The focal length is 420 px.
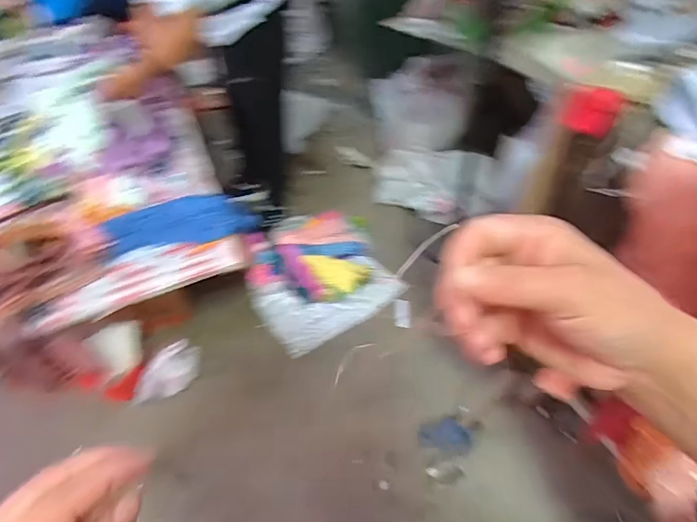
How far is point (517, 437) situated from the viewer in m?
1.20

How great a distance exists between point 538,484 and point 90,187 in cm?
144.4

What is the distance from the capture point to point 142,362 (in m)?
1.41

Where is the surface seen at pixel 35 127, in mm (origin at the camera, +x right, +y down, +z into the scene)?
(-1014, -434, 1359)

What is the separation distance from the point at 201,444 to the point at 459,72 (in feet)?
5.72

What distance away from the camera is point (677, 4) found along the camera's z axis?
1464mm

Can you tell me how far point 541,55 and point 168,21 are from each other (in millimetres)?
1436

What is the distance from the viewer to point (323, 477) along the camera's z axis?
1082 millimetres

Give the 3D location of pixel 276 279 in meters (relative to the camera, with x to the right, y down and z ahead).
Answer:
(-0.287, 0.073, 1.670)

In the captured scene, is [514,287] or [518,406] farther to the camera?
[518,406]

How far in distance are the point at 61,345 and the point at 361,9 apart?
2.29 metres

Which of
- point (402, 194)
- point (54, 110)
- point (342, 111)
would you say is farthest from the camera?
point (342, 111)

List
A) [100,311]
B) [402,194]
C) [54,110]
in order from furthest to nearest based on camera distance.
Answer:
[402,194] → [54,110] → [100,311]

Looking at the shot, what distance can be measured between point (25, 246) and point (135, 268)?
0.25m

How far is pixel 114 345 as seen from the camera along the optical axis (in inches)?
52.30

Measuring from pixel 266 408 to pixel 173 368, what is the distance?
326mm

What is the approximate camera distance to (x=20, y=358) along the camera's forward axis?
34.13 inches

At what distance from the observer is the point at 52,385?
983 mm

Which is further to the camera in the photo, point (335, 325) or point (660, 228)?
point (335, 325)

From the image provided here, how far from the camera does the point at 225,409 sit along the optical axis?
4.751 ft

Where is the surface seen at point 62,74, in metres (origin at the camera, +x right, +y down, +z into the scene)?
(-1.031, -0.674, 1.514)

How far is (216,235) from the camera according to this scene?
1.08 meters

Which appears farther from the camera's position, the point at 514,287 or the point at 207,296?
the point at 207,296
